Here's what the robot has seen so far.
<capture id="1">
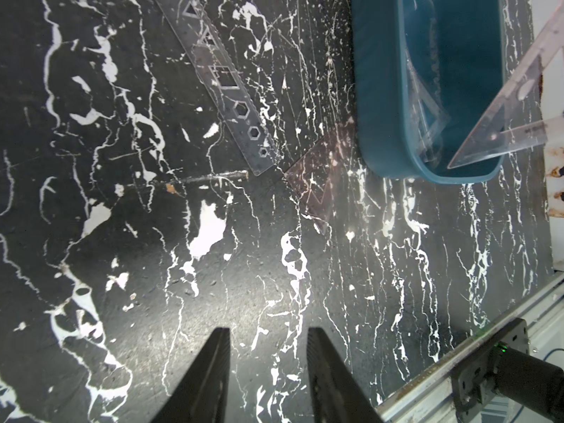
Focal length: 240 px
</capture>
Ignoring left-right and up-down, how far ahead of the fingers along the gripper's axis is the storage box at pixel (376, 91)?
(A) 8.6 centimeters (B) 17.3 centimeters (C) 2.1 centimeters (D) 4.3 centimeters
(B)
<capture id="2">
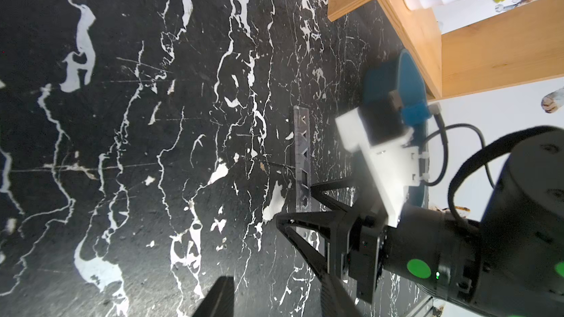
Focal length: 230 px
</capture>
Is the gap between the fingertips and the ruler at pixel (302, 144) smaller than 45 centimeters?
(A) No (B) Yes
(B)
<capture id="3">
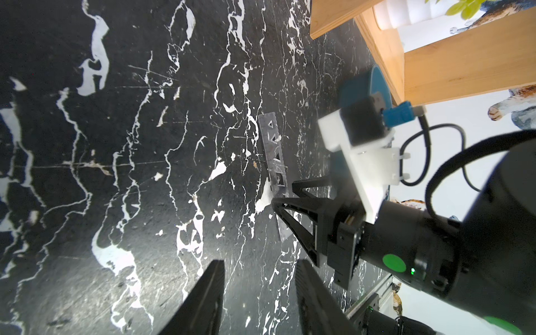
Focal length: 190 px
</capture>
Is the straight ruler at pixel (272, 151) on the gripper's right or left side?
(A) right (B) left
(A)
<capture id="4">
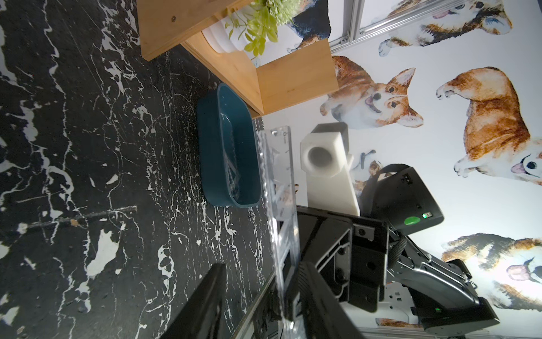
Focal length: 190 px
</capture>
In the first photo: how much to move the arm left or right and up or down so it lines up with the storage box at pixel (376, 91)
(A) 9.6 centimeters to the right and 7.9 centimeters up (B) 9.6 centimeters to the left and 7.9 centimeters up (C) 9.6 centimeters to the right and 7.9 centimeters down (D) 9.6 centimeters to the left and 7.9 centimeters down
(A)
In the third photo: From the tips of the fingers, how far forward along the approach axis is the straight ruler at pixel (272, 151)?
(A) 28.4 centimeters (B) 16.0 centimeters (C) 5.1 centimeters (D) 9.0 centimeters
(B)
